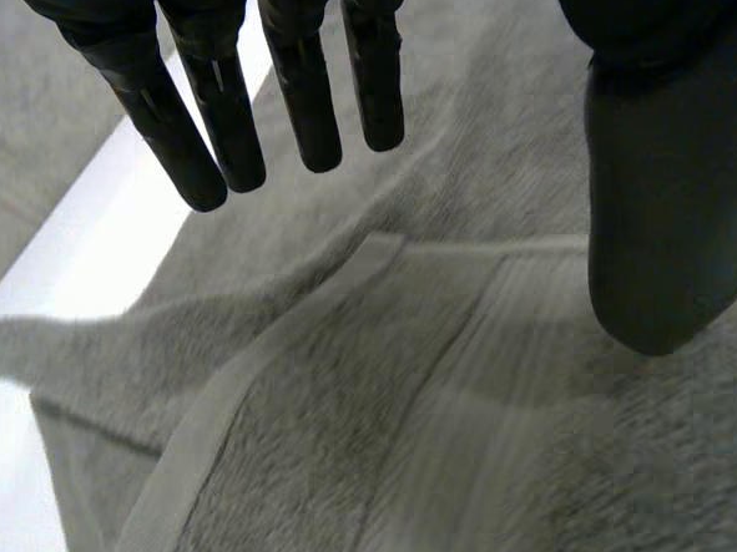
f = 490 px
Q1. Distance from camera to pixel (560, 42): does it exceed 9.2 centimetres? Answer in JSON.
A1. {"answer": true}

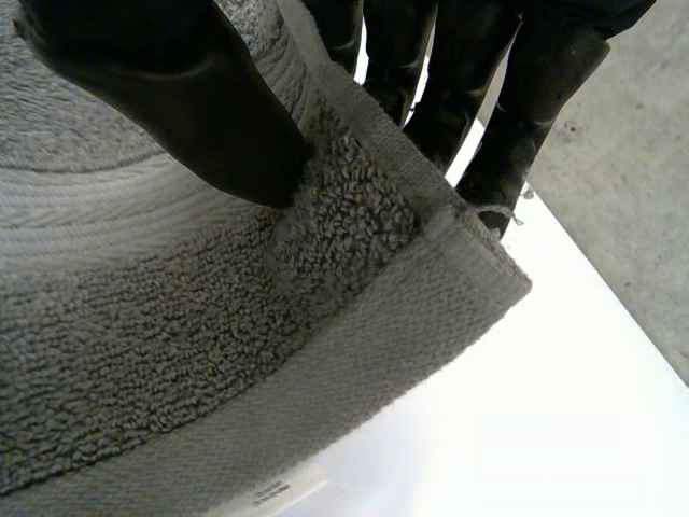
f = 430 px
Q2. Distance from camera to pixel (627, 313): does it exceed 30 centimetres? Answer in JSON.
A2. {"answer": true}

